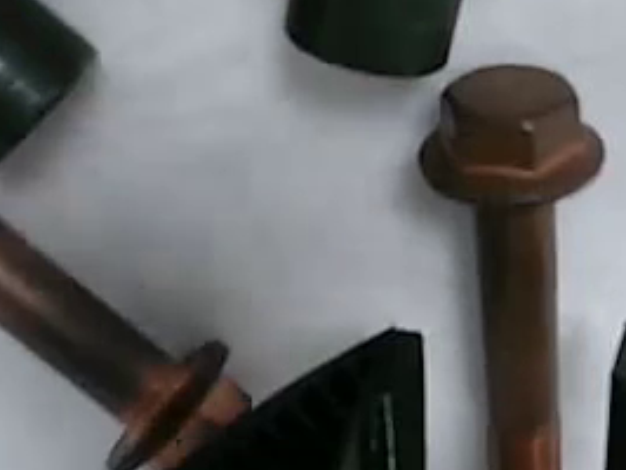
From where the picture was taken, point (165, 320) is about 14 cm away.
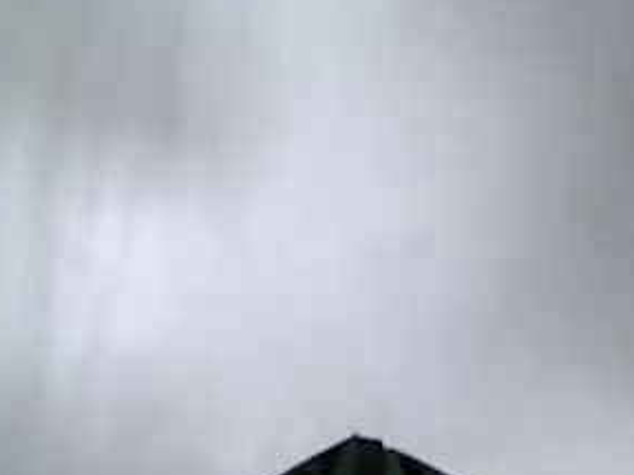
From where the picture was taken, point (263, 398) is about 17 cm away.
